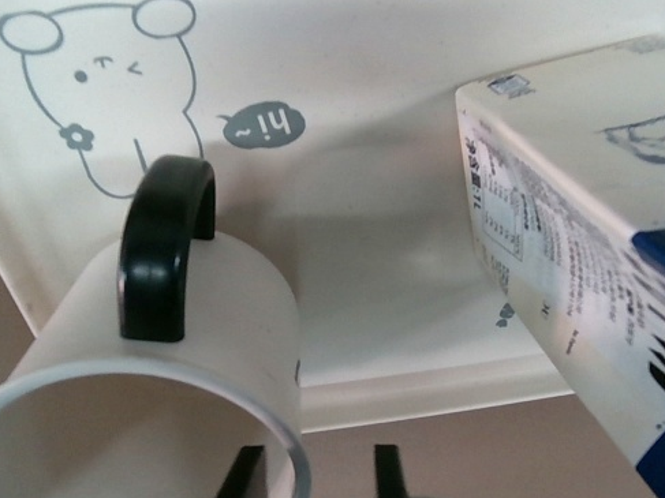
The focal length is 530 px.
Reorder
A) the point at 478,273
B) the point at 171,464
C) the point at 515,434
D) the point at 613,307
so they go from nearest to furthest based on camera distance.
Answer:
1. the point at 613,307
2. the point at 171,464
3. the point at 478,273
4. the point at 515,434

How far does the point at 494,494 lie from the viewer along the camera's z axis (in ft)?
0.965

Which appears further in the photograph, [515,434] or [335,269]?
[515,434]

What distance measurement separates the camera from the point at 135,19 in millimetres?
167

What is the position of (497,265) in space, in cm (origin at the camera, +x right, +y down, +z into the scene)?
(5.9, 0.6, 18.6)

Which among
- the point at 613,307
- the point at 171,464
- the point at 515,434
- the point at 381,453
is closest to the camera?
the point at 613,307

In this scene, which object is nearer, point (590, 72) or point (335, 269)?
point (590, 72)

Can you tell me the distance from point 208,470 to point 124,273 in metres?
0.107

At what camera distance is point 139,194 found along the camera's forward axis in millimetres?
137

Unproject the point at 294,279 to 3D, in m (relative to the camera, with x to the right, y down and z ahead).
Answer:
(-0.015, 0.012, 0.216)

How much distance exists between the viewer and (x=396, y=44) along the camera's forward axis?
0.572ft

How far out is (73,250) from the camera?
0.666 feet

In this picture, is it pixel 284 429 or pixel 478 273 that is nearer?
pixel 284 429

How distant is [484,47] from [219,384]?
0.135m

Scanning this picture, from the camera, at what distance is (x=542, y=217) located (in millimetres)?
147

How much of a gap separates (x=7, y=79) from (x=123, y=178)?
4.4cm

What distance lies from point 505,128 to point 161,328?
0.104 metres

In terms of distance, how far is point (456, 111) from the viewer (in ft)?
0.611

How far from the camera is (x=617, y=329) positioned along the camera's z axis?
0.125 meters

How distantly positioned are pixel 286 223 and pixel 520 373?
134 millimetres

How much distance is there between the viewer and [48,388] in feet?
0.532

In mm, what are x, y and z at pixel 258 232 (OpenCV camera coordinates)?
(-28, -6, 205)

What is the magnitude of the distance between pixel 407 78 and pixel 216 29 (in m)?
0.063
